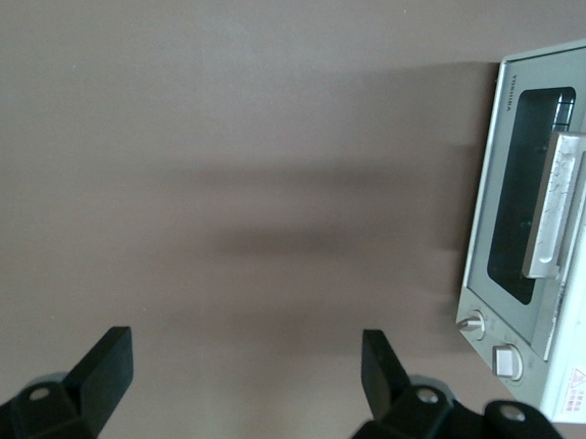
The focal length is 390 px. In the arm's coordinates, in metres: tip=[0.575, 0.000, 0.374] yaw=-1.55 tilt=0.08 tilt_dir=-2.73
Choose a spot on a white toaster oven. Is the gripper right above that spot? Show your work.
White toaster oven: at (530, 305)
Spot straight below the gripper: (264, 178)
Error right in the image ≈ 0.273 m
Error up in the image ≈ -0.115 m
Image right, in the arm's axes = (cos(yaw), sin(yaw)) = (cos(-1.55), sin(-1.55)) = (0.021, -1.000)
Image up, in the arm's axes = (-sin(yaw), cos(yaw)) = (1.000, 0.021)
Move = error right · image right + error up · image up = 0.273 · (0.021, -1.000) + (-0.115) · (1.000, 0.021) = (-0.109, -0.275) m
Target = tip + move = (0.575, 0.000) + (-0.109, -0.275) = (0.466, -0.275) m
Length of the move = √((-0.109)² + (-0.275)²) = 0.296 m
Lined up (within 0.02 m)? 0.296 ≥ 0.02, so no
